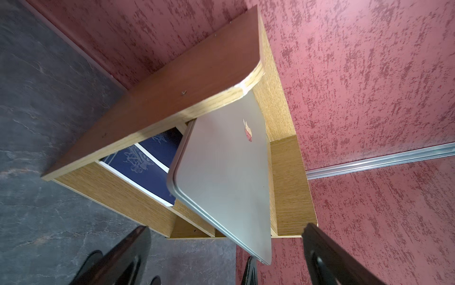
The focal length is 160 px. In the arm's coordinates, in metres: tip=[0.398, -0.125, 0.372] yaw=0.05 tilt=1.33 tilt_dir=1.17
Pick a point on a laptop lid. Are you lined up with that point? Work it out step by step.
Laptop lid: pixel (221, 185)
Going straight down, the gripper lands at: (17, 247)
Gap right in the picture ≈ 0.033 m
Gap up in the picture ≈ 0.041 m
Picture right, in the arm's axes = (cos(yaw), sin(yaw)) = (cos(0.05), sin(0.05)) = (0.999, 0.050)
Picture up, in the arm's axes = (-sin(yaw), cos(yaw)) = (-0.050, 0.999)
Move = gap right × picture right + gap up × picture up = 0.033 × (0.999, 0.050) + 0.041 × (-0.050, 0.999) = (0.031, 0.043) m
Target = tip + move = (0.398, -0.125) + (0.031, 0.043) = (0.429, -0.082) m
Distance to move = √(0.031² + 0.043²) = 0.053 m
Lined up (within 0.02 m)? 0.053 ≥ 0.02, so no
